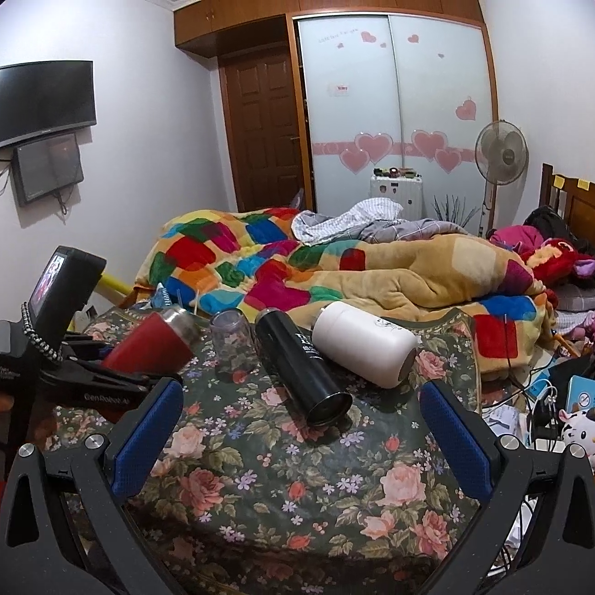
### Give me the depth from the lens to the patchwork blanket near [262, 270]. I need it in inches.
about 33.7 inches

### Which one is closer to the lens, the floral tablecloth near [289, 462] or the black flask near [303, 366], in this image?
the floral tablecloth

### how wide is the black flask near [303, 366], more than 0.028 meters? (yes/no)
yes

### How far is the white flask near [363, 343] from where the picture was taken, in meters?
about 0.353 meters

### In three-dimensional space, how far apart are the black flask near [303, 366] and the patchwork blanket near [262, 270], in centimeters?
about 55.1 centimeters

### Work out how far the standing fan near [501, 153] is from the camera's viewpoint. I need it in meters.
about 1.203 meters

